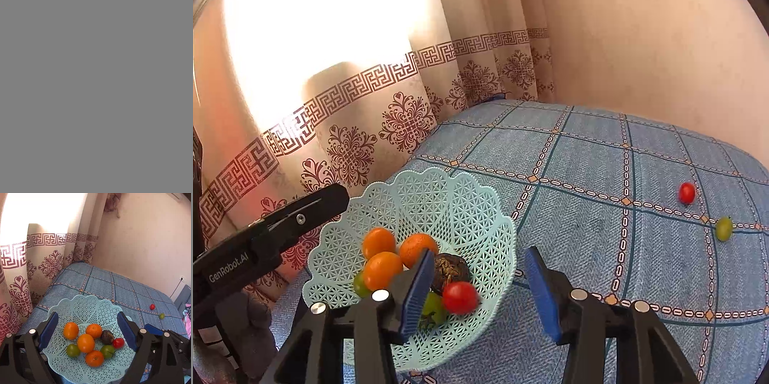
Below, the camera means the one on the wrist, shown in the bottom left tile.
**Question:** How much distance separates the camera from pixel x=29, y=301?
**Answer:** Somewhere near 191 mm.

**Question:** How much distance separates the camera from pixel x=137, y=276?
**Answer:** Somewhere near 1160 mm.

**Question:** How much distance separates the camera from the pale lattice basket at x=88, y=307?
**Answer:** Somewhere near 243 mm.

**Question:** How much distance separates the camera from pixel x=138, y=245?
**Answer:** Somewhere near 954 mm.

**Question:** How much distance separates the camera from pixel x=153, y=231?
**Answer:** Somewhere near 812 mm.

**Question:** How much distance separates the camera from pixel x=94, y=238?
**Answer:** Somewhere near 680 mm.

